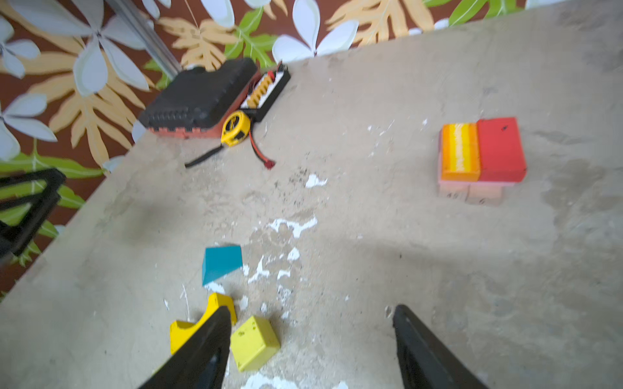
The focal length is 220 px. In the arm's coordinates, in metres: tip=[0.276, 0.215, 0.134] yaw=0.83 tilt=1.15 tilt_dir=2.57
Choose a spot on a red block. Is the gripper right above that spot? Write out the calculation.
Red block: at (503, 159)
Spot straight below the gripper: (359, 345)
Error right in the image ~ 0.145 m
Error up in the image ~ 0.114 m
Image right, in the arm's axes = (cos(yaw), sin(yaw)) = (cos(0.83), sin(0.83)) = (0.675, 0.738)
Image up, in the arm's axes = (-sin(yaw), cos(yaw)) = (-0.738, 0.675)
Move = error right * image right + error up * image up = 0.145 * (0.675, 0.738) + 0.114 * (-0.738, 0.675) = (0.014, 0.184) m
Target = tip + move = (0.276, 0.215) + (0.014, 0.184) = (0.290, 0.399) m
Length of the move = sqrt(0.014**2 + 0.184**2) = 0.185 m
Lined up (within 0.02 m)? 0.185 >= 0.02, so no
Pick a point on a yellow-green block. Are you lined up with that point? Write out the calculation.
Yellow-green block: at (254, 345)
Spot straight below the gripper: (359, 345)
Error right in the image ~ -0.085 m
Error up in the image ~ 0.001 m
Image right, in the arm's axes = (cos(yaw), sin(yaw)) = (cos(0.83), sin(0.83)) = (0.675, 0.738)
Image up, in the arm's axes = (-sin(yaw), cos(yaw)) = (-0.738, 0.675)
Move = error right * image right + error up * image up = -0.085 * (0.675, 0.738) + 0.001 * (-0.738, 0.675) = (-0.058, -0.062) m
Target = tip + move = (0.276, 0.215) + (-0.058, -0.062) = (0.218, 0.153) m
Length of the move = sqrt((-0.058)**2 + (-0.062)**2) = 0.085 m
Lined up (within 0.02 m)? 0.085 >= 0.02, so no
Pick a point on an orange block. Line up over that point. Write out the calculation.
Orange block: at (459, 135)
Spot straight below the gripper: (359, 345)
Error right in the image ~ 0.126 m
Error up in the image ~ 0.151 m
Image right, in the arm's axes = (cos(yaw), sin(yaw)) = (cos(0.83), sin(0.83)) = (0.675, 0.738)
Image up, in the arm's axes = (-sin(yaw), cos(yaw)) = (-0.738, 0.675)
Move = error right * image right + error up * image up = 0.126 * (0.675, 0.738) + 0.151 * (-0.738, 0.675) = (-0.026, 0.195) m
Target = tip + move = (0.276, 0.215) + (-0.026, 0.195) = (0.250, 0.410) m
Length of the move = sqrt((-0.026)**2 + 0.195**2) = 0.197 m
Already lined up (within 0.02 m)? 0.197 >= 0.02, so no
